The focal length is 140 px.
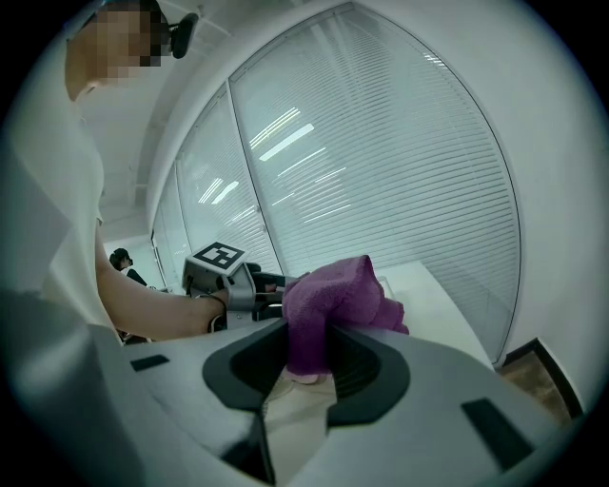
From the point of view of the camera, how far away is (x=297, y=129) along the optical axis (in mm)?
559

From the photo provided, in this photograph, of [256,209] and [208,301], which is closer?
[208,301]

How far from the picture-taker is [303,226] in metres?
0.654

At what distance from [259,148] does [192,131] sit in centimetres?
110.3

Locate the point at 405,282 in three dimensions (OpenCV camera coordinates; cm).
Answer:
(30.5, 11.9, 37.7)

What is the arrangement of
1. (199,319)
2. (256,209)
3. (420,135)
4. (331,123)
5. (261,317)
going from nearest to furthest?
(199,319) → (261,317) → (420,135) → (331,123) → (256,209)

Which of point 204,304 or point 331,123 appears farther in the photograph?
point 331,123

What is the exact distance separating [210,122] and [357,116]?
116.7 centimetres

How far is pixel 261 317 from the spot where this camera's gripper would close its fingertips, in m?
0.099

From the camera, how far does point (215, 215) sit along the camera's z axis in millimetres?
944

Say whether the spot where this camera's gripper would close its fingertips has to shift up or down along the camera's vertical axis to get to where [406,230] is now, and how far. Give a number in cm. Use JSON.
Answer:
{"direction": "up", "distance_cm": 9.9}

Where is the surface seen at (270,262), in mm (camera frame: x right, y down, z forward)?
(-192, 110, 775)

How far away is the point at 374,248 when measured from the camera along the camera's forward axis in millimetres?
530

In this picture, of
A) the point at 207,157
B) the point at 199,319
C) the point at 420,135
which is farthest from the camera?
the point at 207,157

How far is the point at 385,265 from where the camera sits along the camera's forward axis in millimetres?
521

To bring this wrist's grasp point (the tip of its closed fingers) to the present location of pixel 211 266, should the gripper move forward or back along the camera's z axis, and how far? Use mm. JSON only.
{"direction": "forward", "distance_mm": 47}

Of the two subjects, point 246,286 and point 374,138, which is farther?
point 374,138

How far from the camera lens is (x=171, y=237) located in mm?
1555

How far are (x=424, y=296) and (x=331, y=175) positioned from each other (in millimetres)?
517

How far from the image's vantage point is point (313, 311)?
3.59 inches

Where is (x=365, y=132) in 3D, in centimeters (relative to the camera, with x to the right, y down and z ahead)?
(23.0, -42.2, 44.4)

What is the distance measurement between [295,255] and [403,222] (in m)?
0.495

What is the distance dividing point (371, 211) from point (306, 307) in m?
0.510

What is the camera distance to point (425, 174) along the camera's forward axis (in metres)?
0.388

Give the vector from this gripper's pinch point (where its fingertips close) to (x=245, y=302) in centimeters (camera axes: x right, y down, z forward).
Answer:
(-5.7, 1.1, 3.4)

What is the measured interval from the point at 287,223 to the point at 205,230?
0.842 meters

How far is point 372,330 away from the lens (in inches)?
2.78
